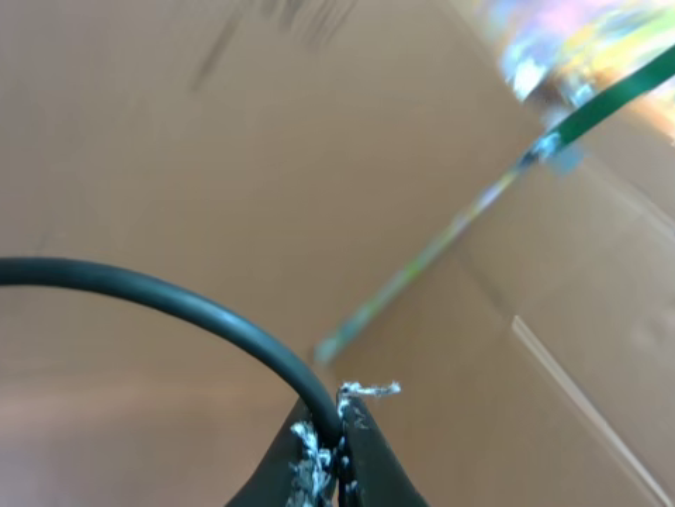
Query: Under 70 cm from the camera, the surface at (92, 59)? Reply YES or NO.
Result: YES
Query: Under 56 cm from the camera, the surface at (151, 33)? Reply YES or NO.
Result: YES
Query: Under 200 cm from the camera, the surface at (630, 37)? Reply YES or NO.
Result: YES
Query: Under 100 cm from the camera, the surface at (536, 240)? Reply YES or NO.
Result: YES
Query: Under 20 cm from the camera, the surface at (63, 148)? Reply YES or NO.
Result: NO
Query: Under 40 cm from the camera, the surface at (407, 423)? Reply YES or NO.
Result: NO
